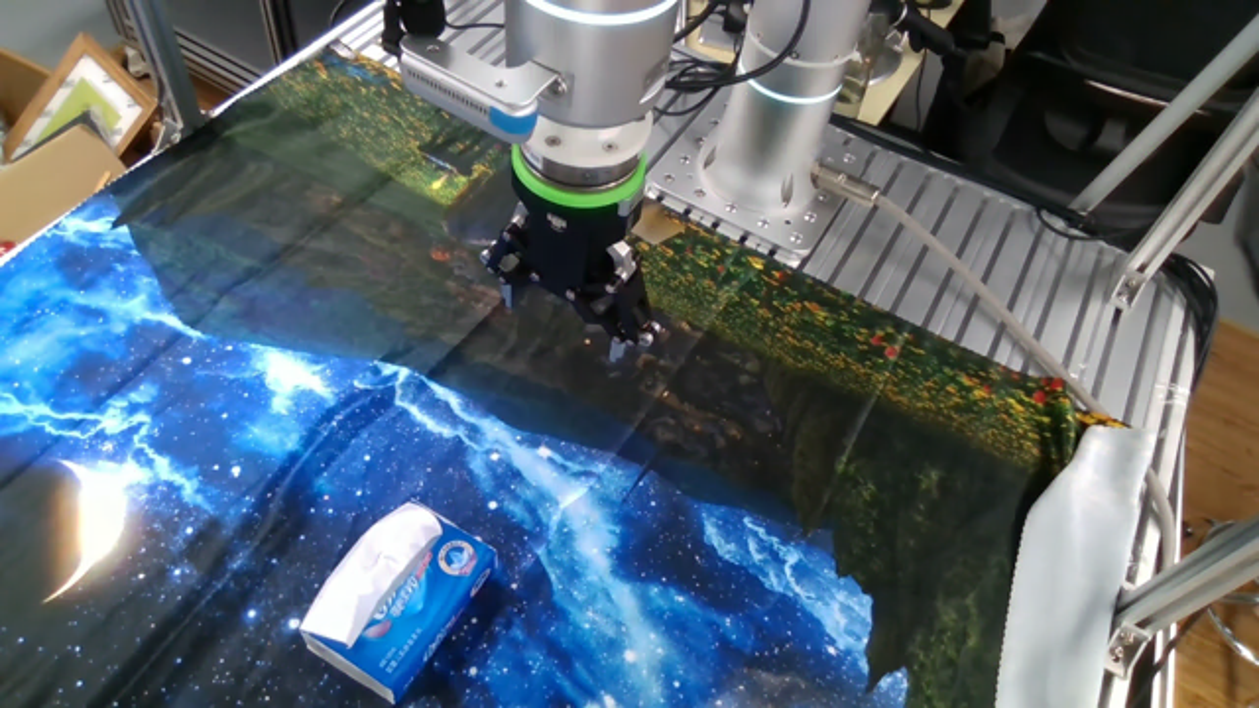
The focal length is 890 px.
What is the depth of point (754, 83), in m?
1.024
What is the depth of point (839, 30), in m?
0.947
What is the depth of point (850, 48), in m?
0.983
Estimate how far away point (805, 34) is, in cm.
94.9
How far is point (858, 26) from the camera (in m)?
0.962
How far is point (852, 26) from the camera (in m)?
0.953
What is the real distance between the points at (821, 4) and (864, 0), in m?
0.048
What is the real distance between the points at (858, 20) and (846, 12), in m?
0.027
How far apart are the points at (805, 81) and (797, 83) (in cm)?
0.9
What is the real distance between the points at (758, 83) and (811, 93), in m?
0.061
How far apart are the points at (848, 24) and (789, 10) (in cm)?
6.5
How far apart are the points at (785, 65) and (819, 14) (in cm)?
6.8
